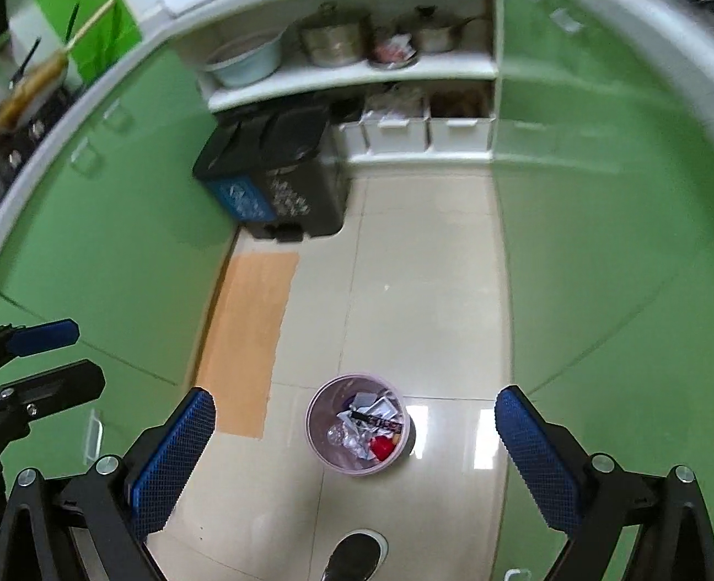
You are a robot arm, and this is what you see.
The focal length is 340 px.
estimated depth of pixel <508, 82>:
66 centimeters
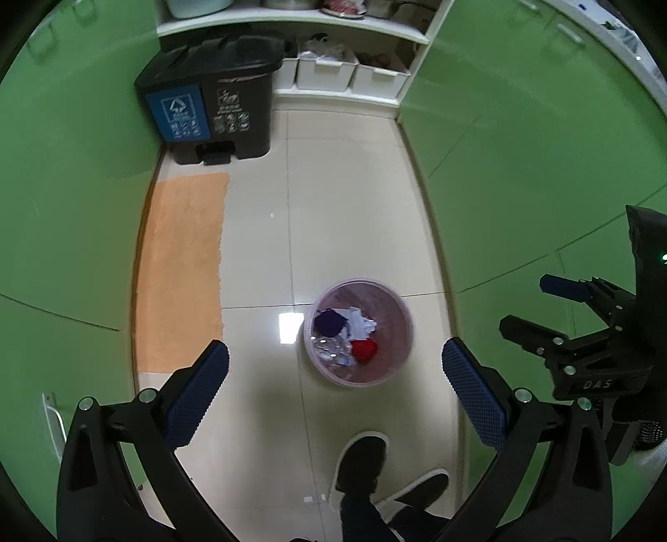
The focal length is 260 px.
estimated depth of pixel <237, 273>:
66 centimeters
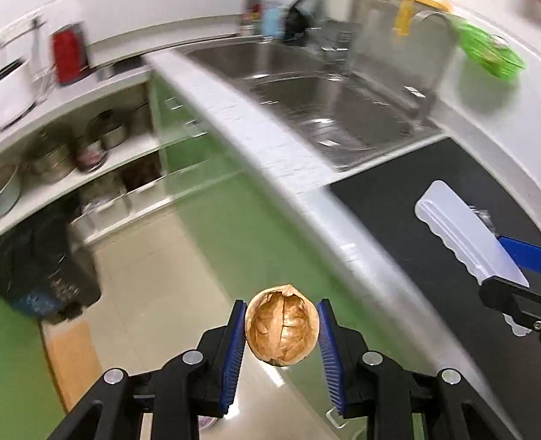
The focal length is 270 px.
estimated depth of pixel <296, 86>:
64 centimeters
